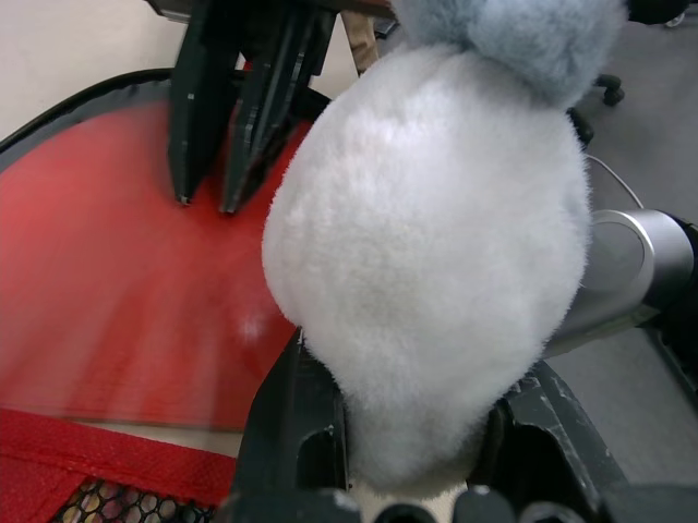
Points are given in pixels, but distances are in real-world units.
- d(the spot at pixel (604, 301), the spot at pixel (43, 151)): 32cm
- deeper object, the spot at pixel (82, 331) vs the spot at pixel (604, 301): The spot at pixel (604, 301)
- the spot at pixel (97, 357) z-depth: 11cm
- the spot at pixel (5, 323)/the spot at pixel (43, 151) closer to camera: The spot at pixel (5, 323)
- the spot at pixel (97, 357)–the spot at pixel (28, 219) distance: 6cm
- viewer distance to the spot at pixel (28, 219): 13cm
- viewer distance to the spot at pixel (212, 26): 13cm
